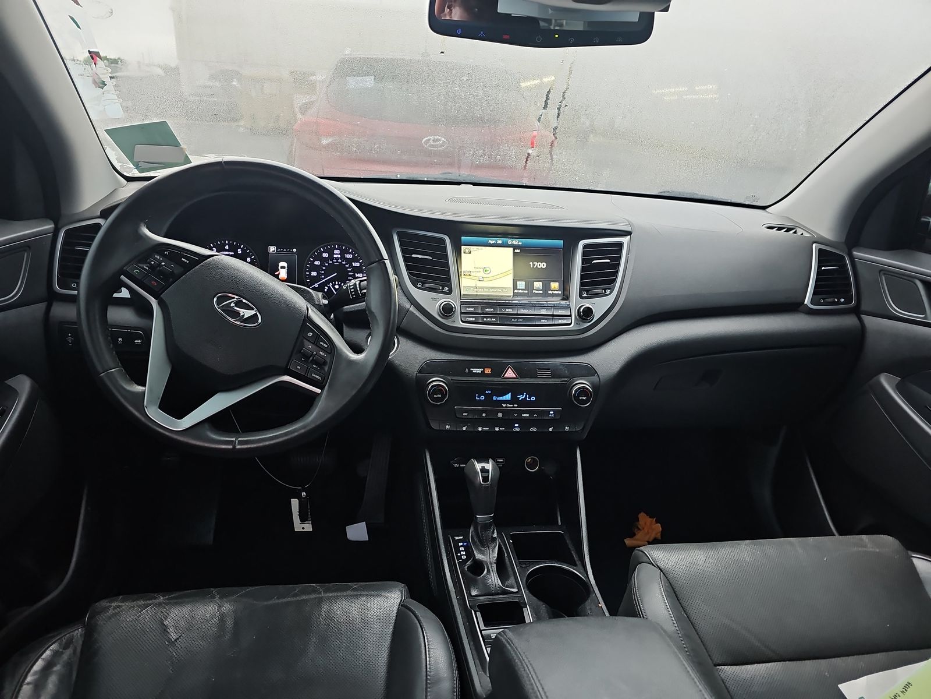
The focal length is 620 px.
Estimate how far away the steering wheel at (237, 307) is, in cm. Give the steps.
Opposite edges: (78, 307), (398, 307)
True span: about 41.1 cm
Span in pixels = 398 - 78 = 320 px
Distance = focal length * true span / span in pixels = 620 * 41.1 / 320 = 79.6 cm
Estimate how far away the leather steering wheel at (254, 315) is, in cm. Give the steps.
Opposite edges: (76, 307), (396, 307)
True span: about 41.1 cm
Span in pixels = 396 - 76 = 320 px
Distance = focal length * true span / span in pixels = 620 * 41.1 / 320 = 79.6 cm
